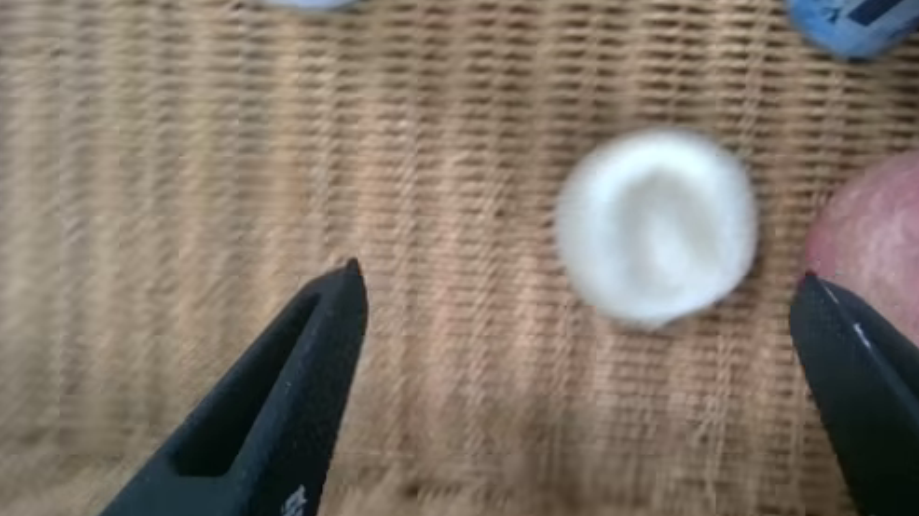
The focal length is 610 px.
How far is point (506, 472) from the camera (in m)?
0.211
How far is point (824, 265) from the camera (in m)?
0.174
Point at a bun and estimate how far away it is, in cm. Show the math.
Pixel: (658, 224)
Opposite edges: (563, 263), (750, 186)
Size in pixels = sqrt((750 - 563)**2 + (263 - 186)**2) = 202 px
True size ~ 5.7 cm
Depth = focal length * true size / size in pixels = 610 * 5.7 / 202 = 17.2 cm
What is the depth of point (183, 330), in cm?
20.6
